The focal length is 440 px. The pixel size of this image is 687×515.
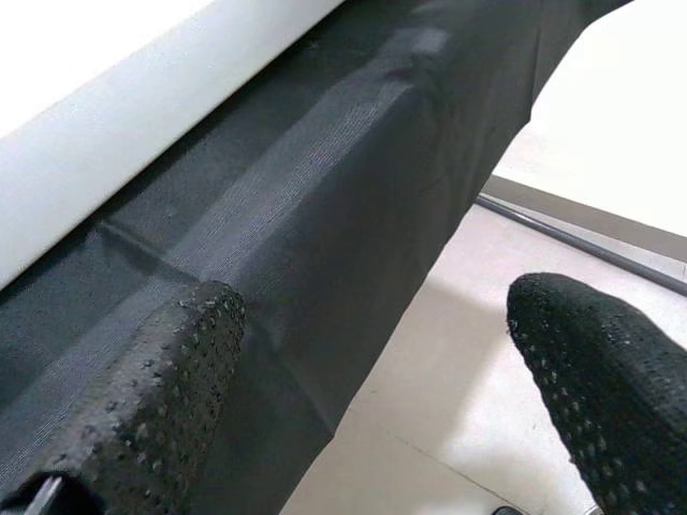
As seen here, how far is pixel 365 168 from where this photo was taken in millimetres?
176

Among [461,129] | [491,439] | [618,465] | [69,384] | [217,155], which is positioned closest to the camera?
[618,465]

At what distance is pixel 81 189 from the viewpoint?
0.477 feet

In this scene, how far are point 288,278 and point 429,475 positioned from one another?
70.2 cm

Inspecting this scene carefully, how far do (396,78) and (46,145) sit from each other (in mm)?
139

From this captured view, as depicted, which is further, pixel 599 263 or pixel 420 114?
pixel 599 263

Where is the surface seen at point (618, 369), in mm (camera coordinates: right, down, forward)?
(39, 16, 63)

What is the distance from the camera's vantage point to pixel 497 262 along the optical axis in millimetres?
900

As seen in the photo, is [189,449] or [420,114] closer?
[189,449]

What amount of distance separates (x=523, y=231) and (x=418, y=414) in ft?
1.48

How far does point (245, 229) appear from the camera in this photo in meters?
0.15

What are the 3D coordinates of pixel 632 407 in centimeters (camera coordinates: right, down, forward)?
(3.9, 2.1, 6.0)

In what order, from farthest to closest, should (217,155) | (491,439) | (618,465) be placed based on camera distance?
(491,439) → (217,155) → (618,465)

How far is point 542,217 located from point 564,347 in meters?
0.97

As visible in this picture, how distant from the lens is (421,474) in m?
0.73

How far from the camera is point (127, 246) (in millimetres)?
148

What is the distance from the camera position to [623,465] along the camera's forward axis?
0.06m

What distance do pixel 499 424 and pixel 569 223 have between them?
46.3 centimetres

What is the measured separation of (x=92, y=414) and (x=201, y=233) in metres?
0.10

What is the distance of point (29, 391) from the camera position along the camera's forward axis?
0.391 ft

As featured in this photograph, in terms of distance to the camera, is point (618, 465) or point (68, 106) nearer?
point (618, 465)

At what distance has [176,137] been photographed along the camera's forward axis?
173 millimetres

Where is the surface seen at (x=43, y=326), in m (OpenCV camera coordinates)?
(-0.092, 0.021, 0.131)
